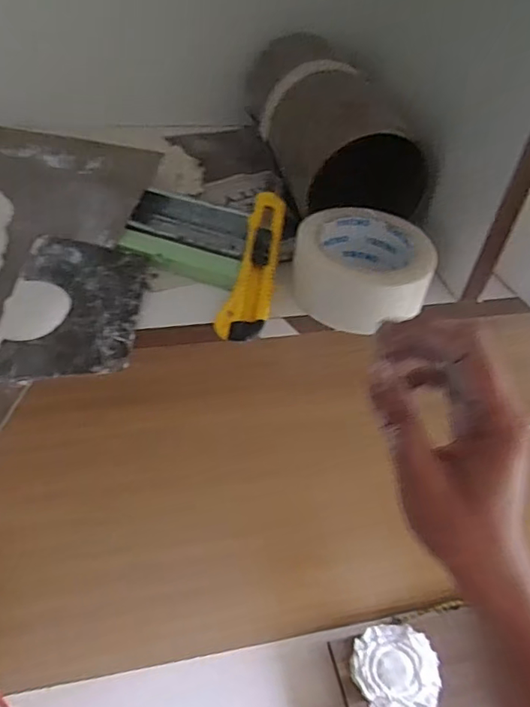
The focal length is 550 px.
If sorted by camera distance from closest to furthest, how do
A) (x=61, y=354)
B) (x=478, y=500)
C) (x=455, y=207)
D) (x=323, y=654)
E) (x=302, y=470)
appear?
(x=478, y=500), (x=61, y=354), (x=455, y=207), (x=302, y=470), (x=323, y=654)

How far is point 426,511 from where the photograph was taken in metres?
0.29

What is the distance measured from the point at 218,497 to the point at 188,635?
313 mm

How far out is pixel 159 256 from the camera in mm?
452

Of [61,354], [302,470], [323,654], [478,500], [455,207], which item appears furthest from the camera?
[323,654]

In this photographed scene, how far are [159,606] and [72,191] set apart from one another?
2.889 feet

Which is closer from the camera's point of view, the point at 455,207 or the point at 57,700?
the point at 455,207

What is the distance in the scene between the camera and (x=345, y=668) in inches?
47.24

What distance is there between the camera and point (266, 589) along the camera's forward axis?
3.544 feet

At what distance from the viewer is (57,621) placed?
103.7 cm

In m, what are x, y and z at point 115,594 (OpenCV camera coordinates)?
(-0.291, 0.471, 1.064)

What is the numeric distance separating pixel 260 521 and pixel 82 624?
1.312 feet

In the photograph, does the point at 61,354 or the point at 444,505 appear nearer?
the point at 444,505

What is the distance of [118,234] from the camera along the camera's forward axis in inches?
17.93

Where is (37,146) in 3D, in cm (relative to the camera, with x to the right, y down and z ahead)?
(-21.5, -19.6, 51.6)

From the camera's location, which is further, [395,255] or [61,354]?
[395,255]

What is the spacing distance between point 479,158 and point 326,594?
35.13 inches

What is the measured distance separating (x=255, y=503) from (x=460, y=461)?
0.79 meters

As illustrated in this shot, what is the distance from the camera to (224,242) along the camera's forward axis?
0.48 meters

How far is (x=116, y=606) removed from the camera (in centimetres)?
106.8

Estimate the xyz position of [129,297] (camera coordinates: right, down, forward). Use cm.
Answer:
(-10.3, -4.3, 41.6)

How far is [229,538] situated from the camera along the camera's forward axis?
1.06 meters

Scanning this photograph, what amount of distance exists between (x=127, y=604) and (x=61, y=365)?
860mm
